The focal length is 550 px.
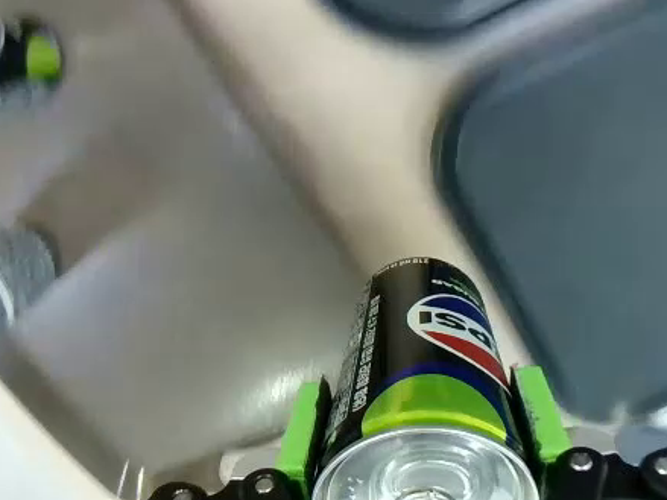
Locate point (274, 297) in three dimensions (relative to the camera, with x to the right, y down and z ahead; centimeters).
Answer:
(-3.5, 2.7, 31.5)

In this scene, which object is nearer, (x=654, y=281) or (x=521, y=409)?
(x=521, y=409)

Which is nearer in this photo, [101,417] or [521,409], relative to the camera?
[521,409]

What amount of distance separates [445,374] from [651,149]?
21.7cm

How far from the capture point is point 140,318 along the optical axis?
333 mm

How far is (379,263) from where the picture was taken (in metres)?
0.302

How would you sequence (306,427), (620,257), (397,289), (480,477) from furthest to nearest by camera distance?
(620,257)
(397,289)
(306,427)
(480,477)

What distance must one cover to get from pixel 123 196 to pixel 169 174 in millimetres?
33

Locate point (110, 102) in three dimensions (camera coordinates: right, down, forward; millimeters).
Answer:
(-121, -79, 273)

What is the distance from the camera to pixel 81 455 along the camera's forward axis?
37.8cm

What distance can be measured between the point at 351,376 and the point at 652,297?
0.248 m

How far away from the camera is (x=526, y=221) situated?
28.0 centimetres

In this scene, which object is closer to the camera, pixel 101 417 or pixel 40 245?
pixel 40 245

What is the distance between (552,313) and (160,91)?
0.252 meters

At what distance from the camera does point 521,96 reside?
0.252 m

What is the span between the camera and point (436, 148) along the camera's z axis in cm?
27.0

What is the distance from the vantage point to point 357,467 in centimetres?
10.2

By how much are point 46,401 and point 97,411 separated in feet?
0.138

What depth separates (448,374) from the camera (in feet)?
0.372

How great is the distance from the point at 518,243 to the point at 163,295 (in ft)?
0.689

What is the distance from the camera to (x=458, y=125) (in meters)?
0.262

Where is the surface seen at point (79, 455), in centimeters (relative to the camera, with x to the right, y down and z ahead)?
(-20.1, 15.7, 37.7)

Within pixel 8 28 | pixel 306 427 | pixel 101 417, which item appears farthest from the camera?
pixel 101 417
